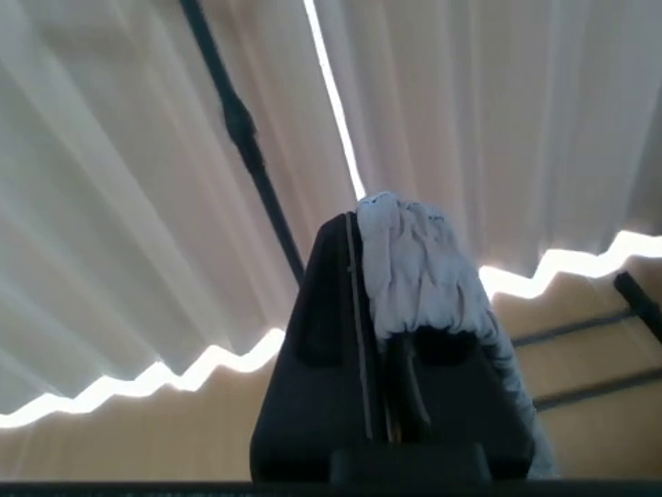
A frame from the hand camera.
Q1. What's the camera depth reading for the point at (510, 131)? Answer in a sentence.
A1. It's 84.8 centimeters away.

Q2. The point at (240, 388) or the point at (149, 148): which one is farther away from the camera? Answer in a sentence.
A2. The more distant is the point at (240, 388).

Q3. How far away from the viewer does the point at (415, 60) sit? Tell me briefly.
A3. Roughly 73.7 centimeters from the viewpoint.

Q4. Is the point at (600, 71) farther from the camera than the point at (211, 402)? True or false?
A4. false

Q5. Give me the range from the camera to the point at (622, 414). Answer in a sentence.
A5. That's 92.7 centimeters.

